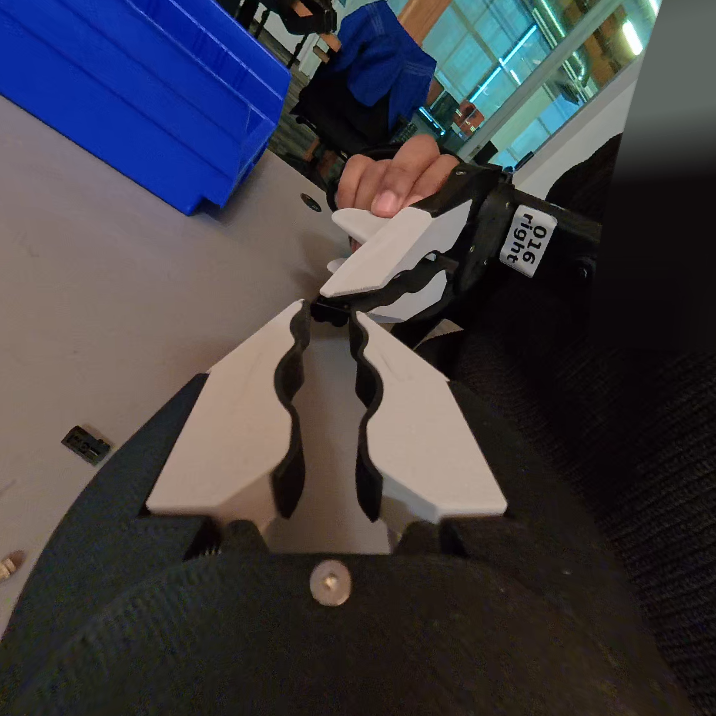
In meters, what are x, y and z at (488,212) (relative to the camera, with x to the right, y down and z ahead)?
(0.074, -0.084, 0.204)

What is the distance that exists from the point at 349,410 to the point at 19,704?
23.2cm

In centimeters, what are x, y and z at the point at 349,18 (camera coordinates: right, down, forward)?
(-5.9, -195.7, 193.7)

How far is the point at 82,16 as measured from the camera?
0.18 metres

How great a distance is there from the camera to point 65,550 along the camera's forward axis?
0.182ft

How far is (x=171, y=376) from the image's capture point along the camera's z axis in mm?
183

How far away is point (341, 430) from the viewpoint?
9.90 inches

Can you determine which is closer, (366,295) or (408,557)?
(408,557)

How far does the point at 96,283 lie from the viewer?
18.3 centimetres

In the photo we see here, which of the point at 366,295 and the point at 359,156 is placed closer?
the point at 366,295

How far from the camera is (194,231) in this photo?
26.5 centimetres

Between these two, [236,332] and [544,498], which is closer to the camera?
[544,498]

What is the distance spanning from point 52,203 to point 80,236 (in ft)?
0.09

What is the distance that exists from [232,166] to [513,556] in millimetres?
270

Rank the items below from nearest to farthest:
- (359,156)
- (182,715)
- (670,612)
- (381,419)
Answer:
(182,715) < (381,419) < (670,612) < (359,156)

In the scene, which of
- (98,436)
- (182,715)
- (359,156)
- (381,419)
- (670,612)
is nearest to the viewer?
(182,715)

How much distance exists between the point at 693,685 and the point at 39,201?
1.309ft

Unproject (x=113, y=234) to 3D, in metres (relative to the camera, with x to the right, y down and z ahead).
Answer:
(-0.156, -0.078, 0.210)

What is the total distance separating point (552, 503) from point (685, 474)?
0.570ft

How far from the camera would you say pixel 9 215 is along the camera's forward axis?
0.17 m

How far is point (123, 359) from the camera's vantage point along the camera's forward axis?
170 mm

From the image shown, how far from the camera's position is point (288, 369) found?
0.327 feet

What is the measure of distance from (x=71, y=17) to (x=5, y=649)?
0.29 metres
